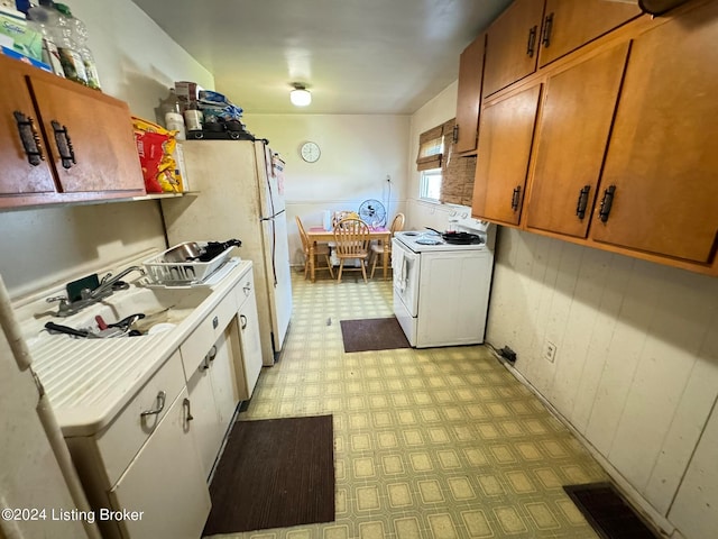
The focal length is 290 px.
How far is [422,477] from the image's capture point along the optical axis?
139 centimetres

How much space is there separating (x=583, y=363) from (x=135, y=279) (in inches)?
96.8

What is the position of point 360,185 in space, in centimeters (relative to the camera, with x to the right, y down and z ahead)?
(3, -138, 472)

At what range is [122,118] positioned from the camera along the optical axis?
1.18m

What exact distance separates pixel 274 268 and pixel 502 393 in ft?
5.97

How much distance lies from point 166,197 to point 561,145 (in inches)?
81.1

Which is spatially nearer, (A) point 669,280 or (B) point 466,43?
(A) point 669,280

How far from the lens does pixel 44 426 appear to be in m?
0.49

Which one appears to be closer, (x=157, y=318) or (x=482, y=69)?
(x=157, y=318)

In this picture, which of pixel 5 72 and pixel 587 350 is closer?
pixel 5 72

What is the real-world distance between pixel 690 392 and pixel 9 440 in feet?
6.26

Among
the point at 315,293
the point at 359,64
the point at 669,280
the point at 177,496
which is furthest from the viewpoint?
the point at 315,293

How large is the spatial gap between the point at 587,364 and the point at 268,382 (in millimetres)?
1967

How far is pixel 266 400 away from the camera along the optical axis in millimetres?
1893

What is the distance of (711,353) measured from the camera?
1020mm

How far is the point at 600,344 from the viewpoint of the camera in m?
1.46

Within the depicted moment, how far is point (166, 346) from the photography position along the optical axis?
0.91 metres

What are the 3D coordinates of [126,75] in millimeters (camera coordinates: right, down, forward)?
(-1305, -1085, 1604)

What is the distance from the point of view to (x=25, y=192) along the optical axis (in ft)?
2.55

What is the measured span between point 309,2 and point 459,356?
8.65 ft

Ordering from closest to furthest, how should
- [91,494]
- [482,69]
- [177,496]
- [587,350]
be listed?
[91,494]
[177,496]
[587,350]
[482,69]

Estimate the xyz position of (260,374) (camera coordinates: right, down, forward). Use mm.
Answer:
(-734, 784, 2139)

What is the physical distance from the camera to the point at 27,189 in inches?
30.9
